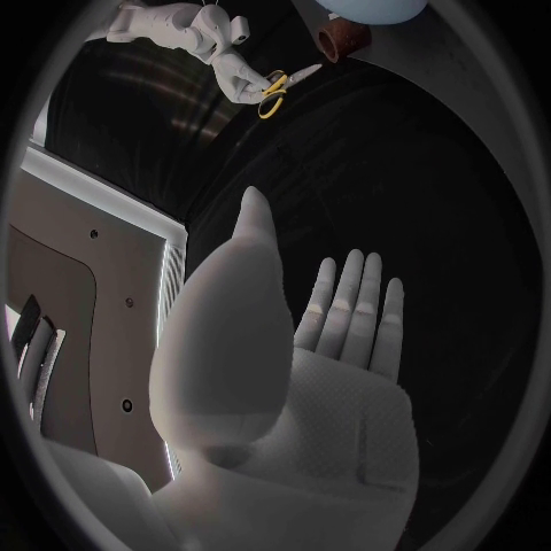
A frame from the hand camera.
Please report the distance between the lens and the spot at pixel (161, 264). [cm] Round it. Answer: Roughly 127 centimeters.
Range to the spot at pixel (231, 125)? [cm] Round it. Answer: Roughly 95 centimeters.
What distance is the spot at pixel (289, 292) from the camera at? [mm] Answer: Roughly 651 millimeters.
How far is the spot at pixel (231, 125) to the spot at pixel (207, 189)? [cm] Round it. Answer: Roughly 55 centimeters.
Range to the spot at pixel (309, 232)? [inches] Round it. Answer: Roughly 25 inches.
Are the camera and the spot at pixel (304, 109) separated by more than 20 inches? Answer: Yes.
